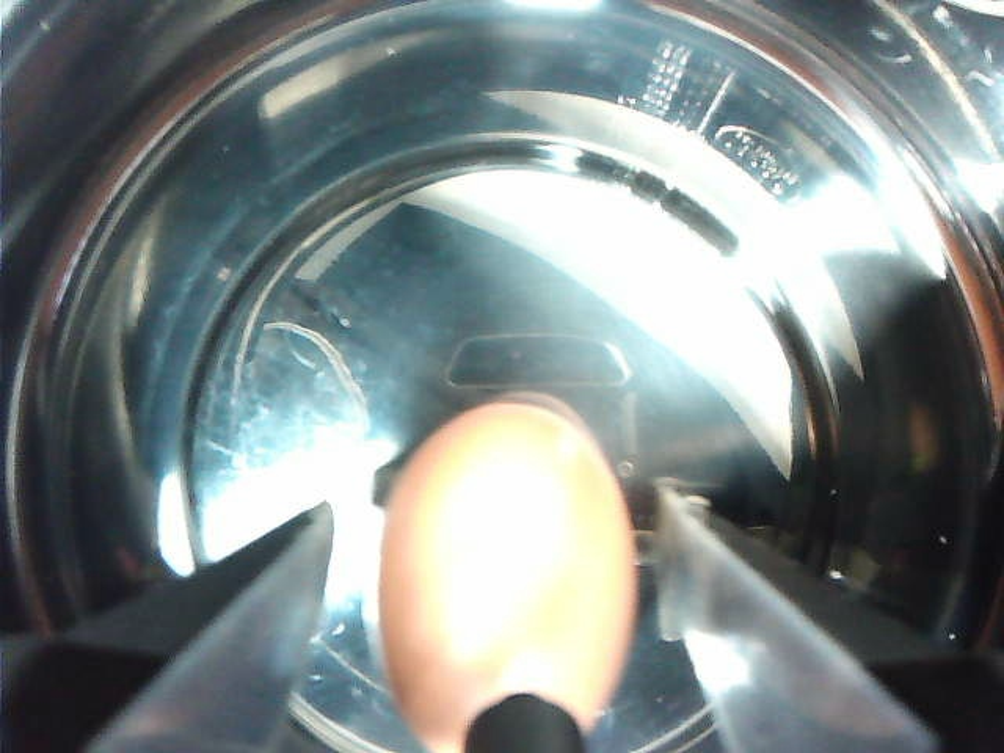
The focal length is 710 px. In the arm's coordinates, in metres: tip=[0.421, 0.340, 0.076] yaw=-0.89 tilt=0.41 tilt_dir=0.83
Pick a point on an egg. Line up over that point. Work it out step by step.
Egg: at (505, 574)
Spot straight below the gripper: (514, 510)
Error right in the image ≈ 0.001 m
Error up in the image ≈ -0.003 m
Image right, in the arm's axes = (cos(yaw), sin(yaw)) = (cos(-0.89), sin(-0.89)) = (0.629, -0.777)
Image up, in the arm's axes = (-sin(yaw), cos(yaw)) = (0.777, 0.629)
Move = error right × image right + error up × image up = 0.001 × (0.629, -0.777) + (-0.003) × (0.777, 0.629) = (-0.002, -0.003) m
Goal = tip + move = (0.421, 0.340) + (-0.002, -0.003) = (0.419, 0.337) m
Distance to move = √((-0.002)² + (-0.003)²) = 0.004 m
Lined up to begin with (within 0.02 m)? 0.004 < 0.02, so yes
